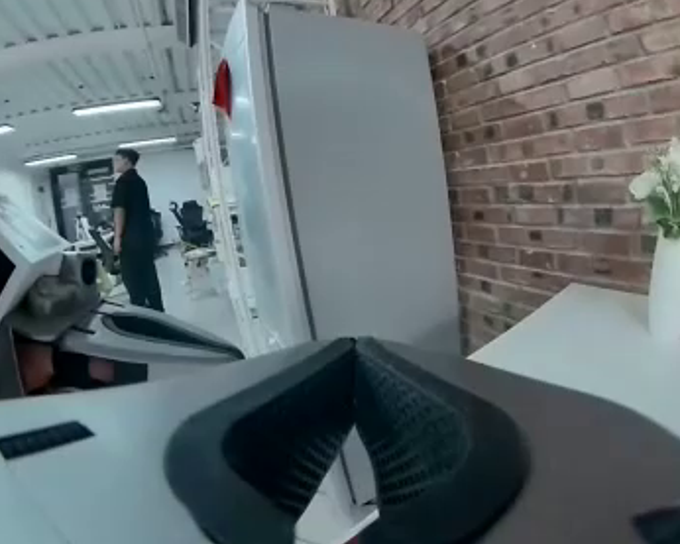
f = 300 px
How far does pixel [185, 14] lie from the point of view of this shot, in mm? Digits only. 1672
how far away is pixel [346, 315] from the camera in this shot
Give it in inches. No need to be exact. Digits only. 30
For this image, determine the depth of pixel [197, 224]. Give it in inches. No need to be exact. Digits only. 199
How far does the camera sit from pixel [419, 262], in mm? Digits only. 844
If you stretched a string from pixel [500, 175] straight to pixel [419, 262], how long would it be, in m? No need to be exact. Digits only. 0.34
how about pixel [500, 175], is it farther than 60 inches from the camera no
